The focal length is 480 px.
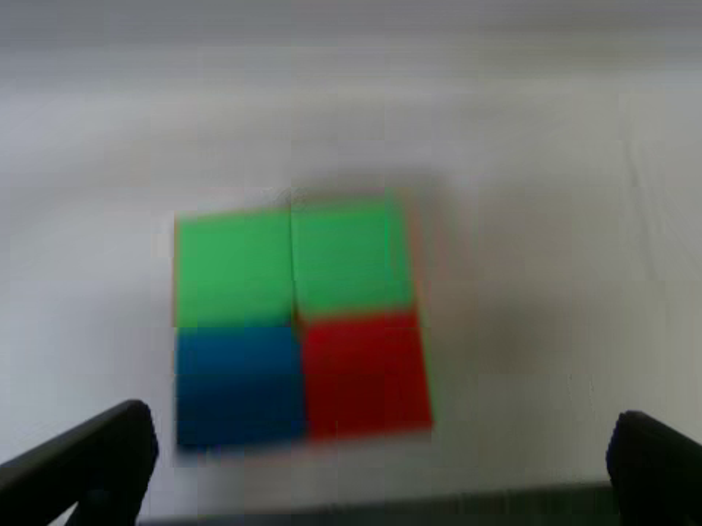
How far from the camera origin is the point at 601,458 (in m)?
0.145

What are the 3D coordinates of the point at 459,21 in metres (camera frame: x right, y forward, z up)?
(0.044, 0.189, 0.097)

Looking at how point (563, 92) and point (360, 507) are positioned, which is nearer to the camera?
point (360, 507)

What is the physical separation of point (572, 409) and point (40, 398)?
0.554 feet

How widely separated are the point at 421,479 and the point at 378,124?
0.124 m

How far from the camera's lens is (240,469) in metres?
0.149

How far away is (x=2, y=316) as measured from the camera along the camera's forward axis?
0.533 feet

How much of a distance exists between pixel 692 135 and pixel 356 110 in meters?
0.131

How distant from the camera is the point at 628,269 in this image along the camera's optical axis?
163mm

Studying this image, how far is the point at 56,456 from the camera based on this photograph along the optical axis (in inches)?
2.96

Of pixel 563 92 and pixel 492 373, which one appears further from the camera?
pixel 563 92

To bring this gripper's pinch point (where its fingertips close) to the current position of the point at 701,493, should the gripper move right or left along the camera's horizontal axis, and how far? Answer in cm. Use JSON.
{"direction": "right", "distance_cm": 4.5}

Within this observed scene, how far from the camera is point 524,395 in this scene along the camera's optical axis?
152mm

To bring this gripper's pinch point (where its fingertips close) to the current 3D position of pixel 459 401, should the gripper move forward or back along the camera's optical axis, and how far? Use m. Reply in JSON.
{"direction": "forward", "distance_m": 0.053}

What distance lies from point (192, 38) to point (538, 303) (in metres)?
0.163

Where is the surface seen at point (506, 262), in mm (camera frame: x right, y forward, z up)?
(55, 165, 0)

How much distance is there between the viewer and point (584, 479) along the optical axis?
0.469 feet

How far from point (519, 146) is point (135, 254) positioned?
0.143 metres

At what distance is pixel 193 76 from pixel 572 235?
15.3 cm

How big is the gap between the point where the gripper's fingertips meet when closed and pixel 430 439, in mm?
58

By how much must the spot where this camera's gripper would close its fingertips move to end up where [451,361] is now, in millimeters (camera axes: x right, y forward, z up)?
(26, 57, -1)

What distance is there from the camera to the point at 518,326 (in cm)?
15.9

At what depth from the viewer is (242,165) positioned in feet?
0.577

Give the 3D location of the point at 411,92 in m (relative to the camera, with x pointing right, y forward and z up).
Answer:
(0.024, 0.183, 0.065)

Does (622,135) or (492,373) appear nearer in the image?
(492,373)
